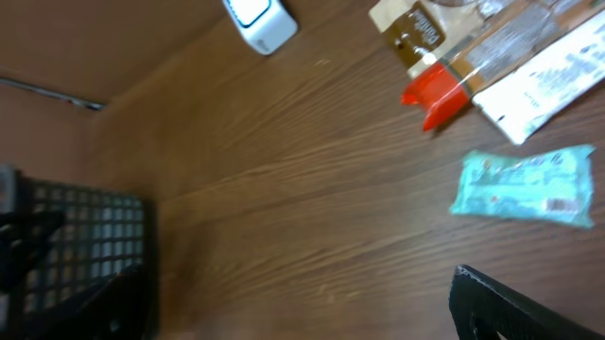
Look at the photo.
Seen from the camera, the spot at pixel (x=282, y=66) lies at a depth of 57.7 cm.
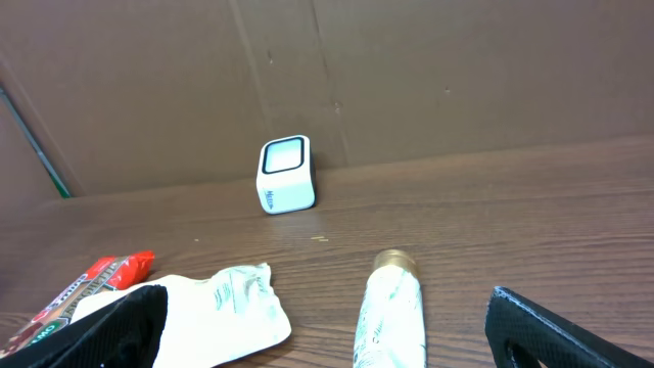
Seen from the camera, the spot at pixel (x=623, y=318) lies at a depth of 26.2 cm.
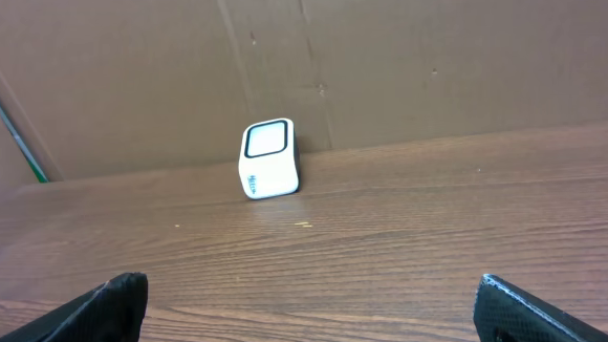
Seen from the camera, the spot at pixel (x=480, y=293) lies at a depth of 9.2 cm.
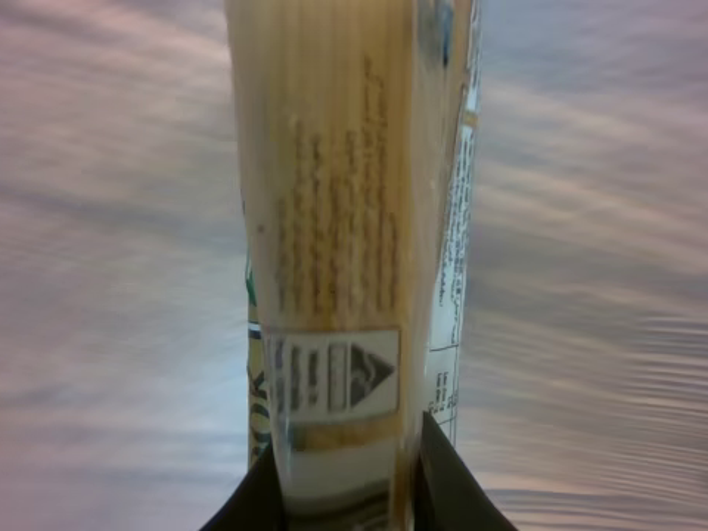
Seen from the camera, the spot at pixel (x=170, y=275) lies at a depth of 19.2 cm.
